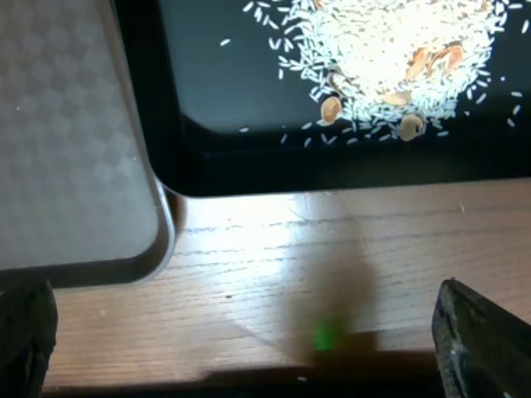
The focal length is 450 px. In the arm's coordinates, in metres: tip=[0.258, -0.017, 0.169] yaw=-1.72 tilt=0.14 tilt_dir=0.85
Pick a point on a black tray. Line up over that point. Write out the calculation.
Black tray: at (210, 92)
Spot straight below the gripper: (276, 106)
Offset right in the image ≈ -0.040 m
Offset up in the image ≈ 0.007 m
Image right, in the arm's axes = (cos(yaw), sin(yaw)) = (cos(-1.72), sin(-1.72)) = (-0.149, -0.989)
Image up, in the arm's axes = (-sin(yaw), cos(yaw)) = (0.989, -0.149)
Move = offset right × image right + offset up × image up = -0.040 × (-0.149, -0.989) + 0.007 × (0.989, -0.149) = (0.013, 0.039) m
New position = tip + move = (0.258, -0.017) + (0.013, 0.039) = (0.271, 0.022) m
Length of the move = √(0.013² + 0.039²) = 0.041 m
Lined up before moving (within 0.02 m)? 0.041 ≥ 0.02, so no
